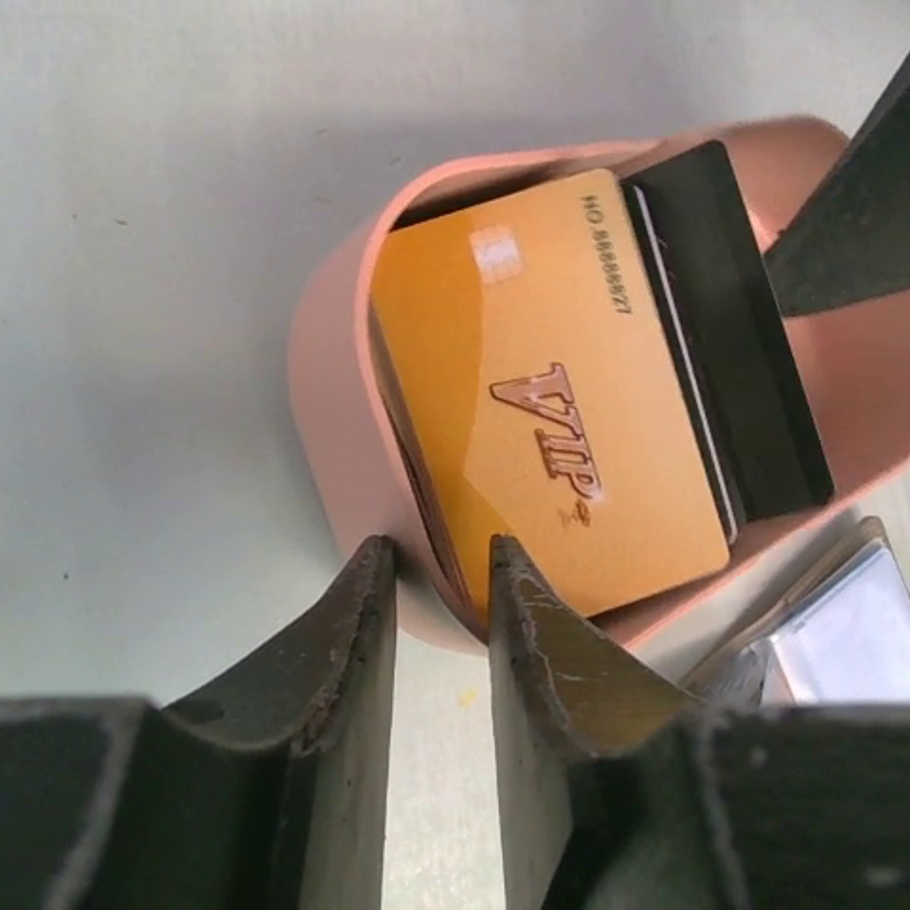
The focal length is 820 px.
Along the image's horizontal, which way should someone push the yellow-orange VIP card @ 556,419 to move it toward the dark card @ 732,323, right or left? Right
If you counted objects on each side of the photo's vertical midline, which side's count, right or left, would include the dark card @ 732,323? Right
